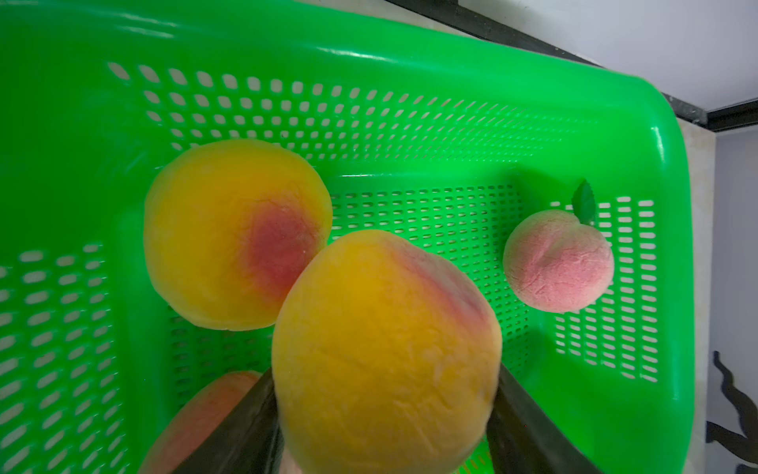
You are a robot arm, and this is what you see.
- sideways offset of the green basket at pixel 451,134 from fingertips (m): 0.039 to the right
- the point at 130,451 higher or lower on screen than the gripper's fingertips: lower
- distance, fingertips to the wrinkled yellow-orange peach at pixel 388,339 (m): 0.036
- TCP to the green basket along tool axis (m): 0.092
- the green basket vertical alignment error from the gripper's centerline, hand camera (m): 0.065 up
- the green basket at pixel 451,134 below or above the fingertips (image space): above
